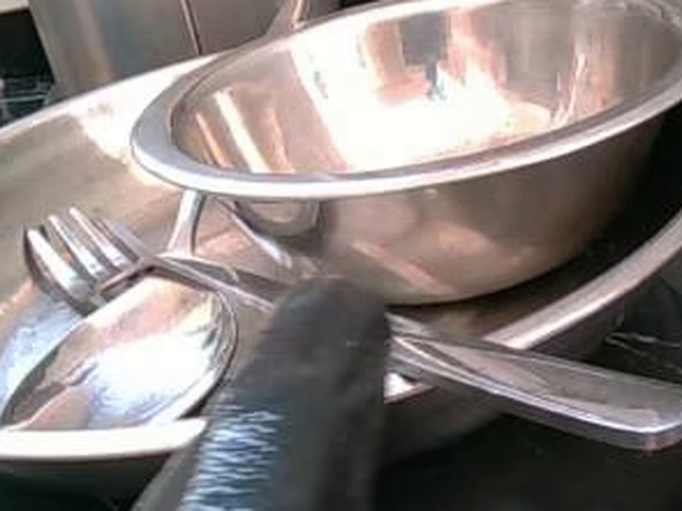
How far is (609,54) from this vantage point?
0.695ft

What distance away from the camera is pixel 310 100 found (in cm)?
23.1

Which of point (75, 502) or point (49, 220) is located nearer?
point (75, 502)

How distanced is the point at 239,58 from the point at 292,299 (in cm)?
14.8

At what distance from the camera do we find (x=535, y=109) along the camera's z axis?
0.223m

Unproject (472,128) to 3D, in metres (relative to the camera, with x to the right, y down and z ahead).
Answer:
(0.033, -0.032, 0.227)

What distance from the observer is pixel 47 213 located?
24.4 cm

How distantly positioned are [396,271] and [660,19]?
0.282 ft

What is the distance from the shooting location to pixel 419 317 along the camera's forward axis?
181 millimetres

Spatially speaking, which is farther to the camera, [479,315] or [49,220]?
[49,220]

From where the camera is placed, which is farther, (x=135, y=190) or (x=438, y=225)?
(x=135, y=190)

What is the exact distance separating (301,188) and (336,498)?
9.4 cm

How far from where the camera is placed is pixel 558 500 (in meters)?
0.143

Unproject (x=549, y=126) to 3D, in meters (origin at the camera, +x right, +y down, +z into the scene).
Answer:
(0.050, -0.031, 0.220)

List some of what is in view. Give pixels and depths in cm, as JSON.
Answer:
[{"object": "fork", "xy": [95, 260], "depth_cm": 22.8}, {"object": "smaller steel bowl", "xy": [424, 135], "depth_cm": 22.8}, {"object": "spoon", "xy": [121, 366], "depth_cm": 18.8}]

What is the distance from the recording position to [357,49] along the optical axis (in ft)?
0.774

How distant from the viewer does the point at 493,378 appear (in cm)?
11.4

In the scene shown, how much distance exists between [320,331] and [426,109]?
154 mm
